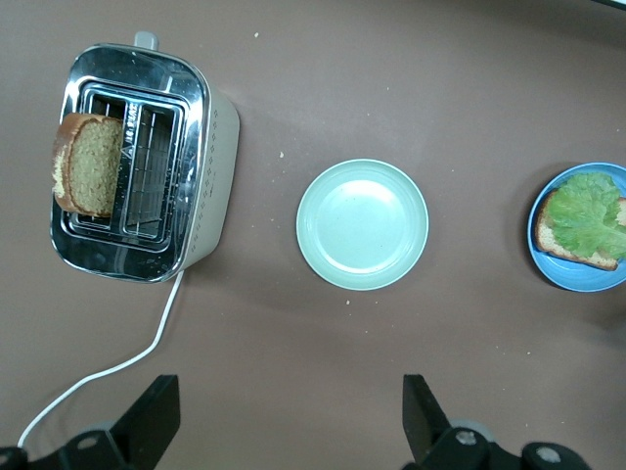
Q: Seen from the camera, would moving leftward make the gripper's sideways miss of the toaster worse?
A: no
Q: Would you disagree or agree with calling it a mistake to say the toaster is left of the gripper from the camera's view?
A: disagree
